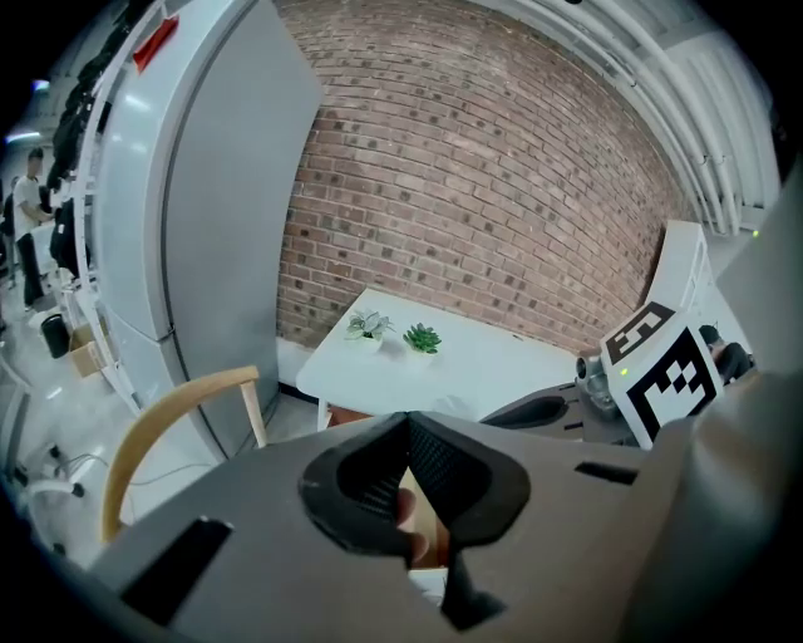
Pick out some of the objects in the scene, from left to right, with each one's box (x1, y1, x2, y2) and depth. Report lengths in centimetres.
- green potted plant: [346, 310, 393, 354]; 34.5 cm
- green potted plant: [403, 323, 442, 367]; 34.9 cm

